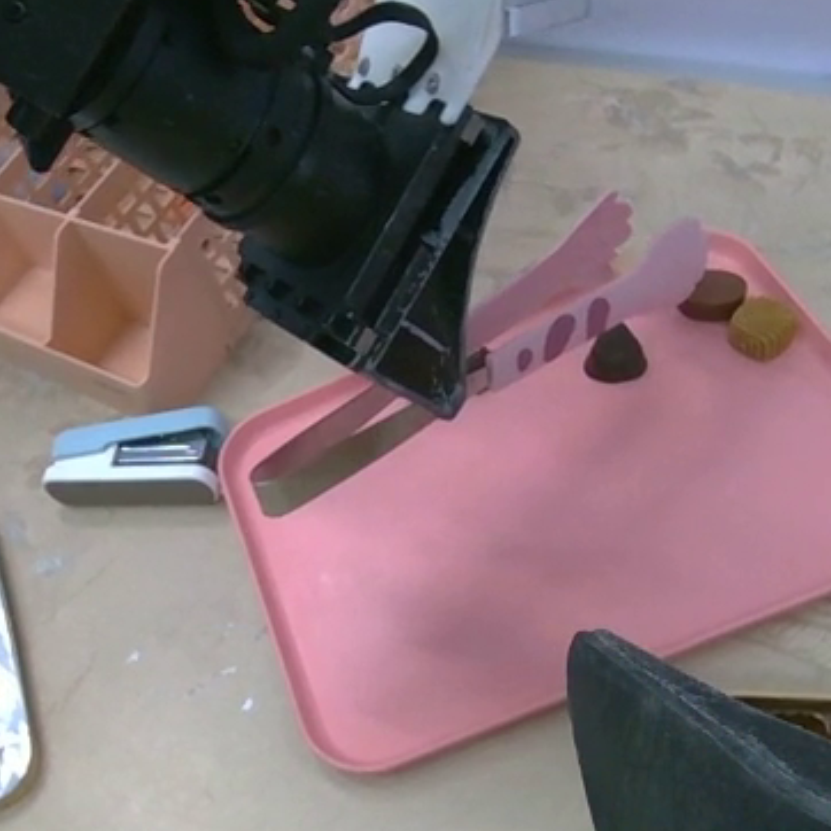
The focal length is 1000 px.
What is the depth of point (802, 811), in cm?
8.2
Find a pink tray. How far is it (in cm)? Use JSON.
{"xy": [655, 508], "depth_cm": 47.3}
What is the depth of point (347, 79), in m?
0.365
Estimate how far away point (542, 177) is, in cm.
60.1
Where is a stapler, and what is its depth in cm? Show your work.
Pixel: (141, 462)
Endpoints: (136, 418), (136, 503)
Span in the image = 503 - 418 = 85 px
Actual span ~ 4.8 cm
Depth = focal length * actual span / span in the image = 1000 * 4.8 / 85 = 56.5 cm
